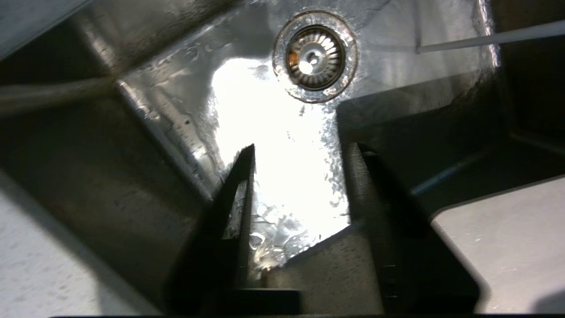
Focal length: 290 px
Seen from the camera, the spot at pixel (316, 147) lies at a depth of 421 mm.
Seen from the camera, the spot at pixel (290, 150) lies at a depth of 418 mm.
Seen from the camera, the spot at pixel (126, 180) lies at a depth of 290 mm.
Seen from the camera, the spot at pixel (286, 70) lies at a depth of 381 mm.
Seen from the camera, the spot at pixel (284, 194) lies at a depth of 435 mm.
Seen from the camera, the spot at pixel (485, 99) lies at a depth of 425 mm.
